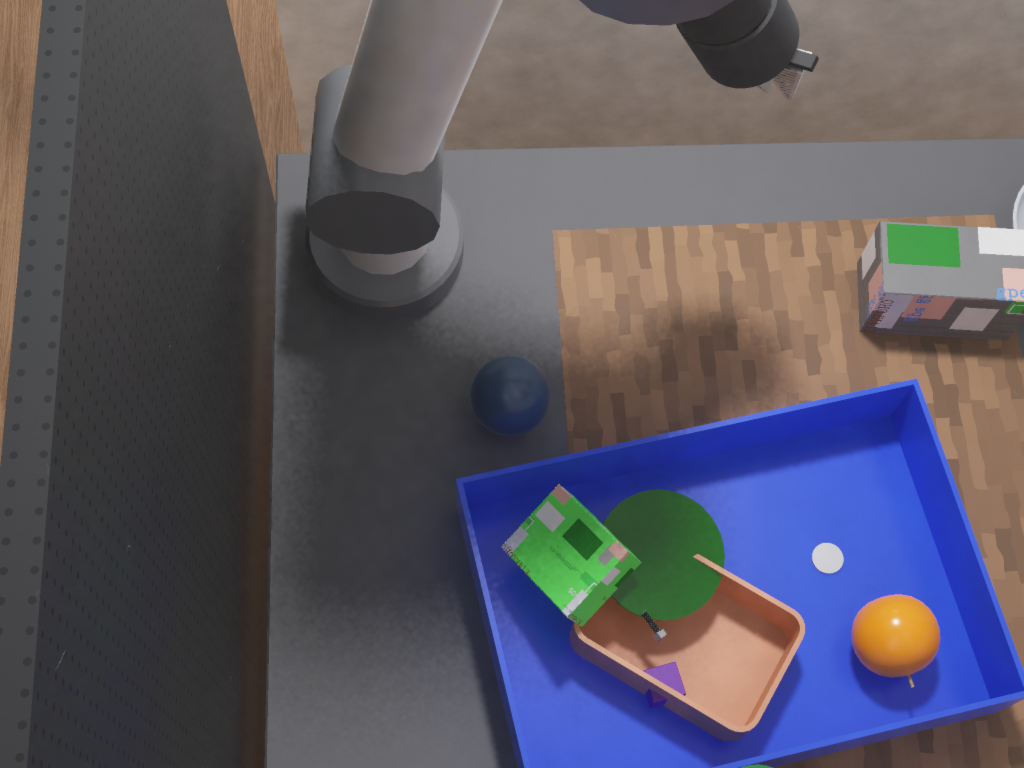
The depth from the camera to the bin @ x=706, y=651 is 1179 mm.
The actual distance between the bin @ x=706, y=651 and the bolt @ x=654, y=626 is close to 67 mm.
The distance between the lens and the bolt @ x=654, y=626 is 1137 mm.
